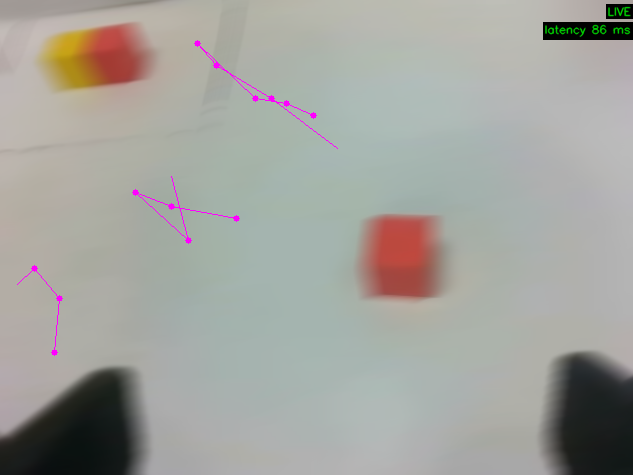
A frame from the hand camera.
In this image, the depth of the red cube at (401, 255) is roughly 37.1 centimetres.
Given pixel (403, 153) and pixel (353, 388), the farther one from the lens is pixel (403, 153).
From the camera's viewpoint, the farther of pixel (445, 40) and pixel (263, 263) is pixel (445, 40).
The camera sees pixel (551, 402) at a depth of 33.5 centimetres.
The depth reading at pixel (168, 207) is 48.7 centimetres.
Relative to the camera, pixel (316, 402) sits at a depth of 36.0 centimetres.
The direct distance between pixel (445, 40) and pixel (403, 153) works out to 15.0 centimetres.
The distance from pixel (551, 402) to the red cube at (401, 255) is 11.8 centimetres.
